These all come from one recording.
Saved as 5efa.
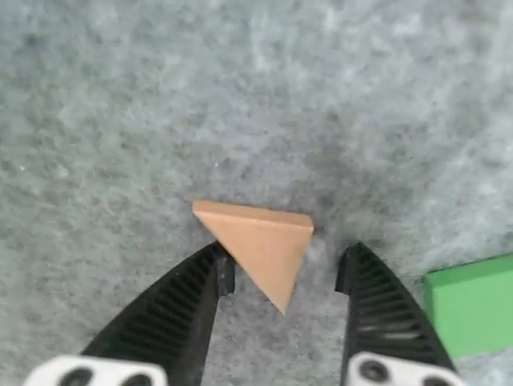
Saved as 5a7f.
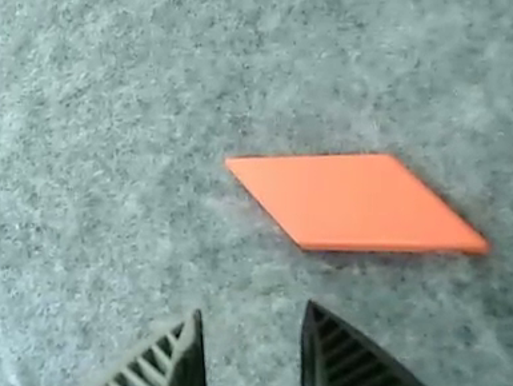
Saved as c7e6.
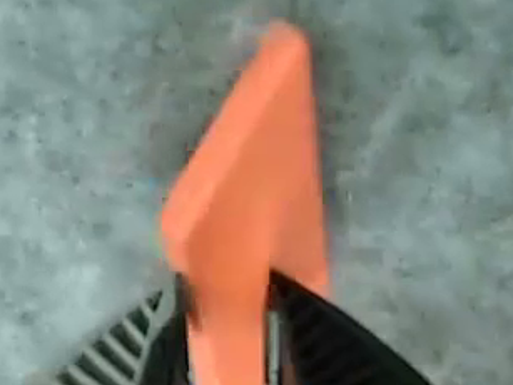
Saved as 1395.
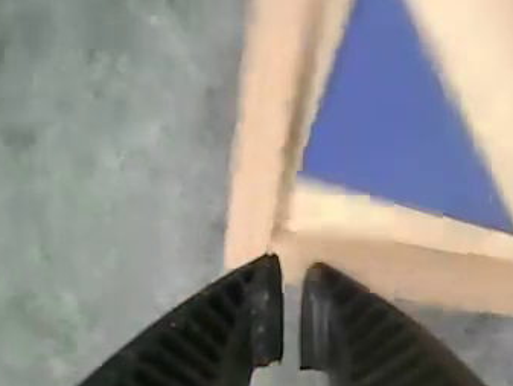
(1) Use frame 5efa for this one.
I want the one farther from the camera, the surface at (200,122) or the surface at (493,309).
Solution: The surface at (493,309).
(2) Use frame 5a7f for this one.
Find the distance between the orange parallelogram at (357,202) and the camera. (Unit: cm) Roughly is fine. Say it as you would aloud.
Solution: Fifteen centimetres.
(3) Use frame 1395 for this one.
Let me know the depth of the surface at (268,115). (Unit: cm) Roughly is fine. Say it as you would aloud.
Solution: Fourteen centimetres.
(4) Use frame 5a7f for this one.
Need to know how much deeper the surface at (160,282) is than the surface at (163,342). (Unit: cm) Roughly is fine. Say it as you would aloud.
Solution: Five centimetres.
